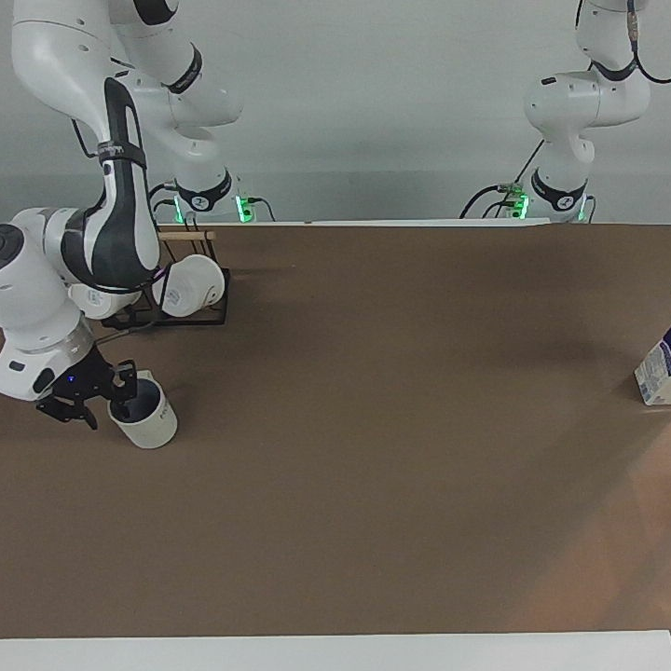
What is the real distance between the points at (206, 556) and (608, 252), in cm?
96.0
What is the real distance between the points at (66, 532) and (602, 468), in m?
0.835
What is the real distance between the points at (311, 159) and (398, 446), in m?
1.202
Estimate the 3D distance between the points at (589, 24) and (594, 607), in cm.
96.4
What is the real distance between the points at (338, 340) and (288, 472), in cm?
26.9
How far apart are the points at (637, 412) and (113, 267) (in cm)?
84.8
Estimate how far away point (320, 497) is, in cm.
89.6
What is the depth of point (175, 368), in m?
1.026
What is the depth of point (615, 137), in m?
1.833
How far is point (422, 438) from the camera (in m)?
0.955
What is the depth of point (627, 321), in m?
1.101
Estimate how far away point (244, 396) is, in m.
0.995
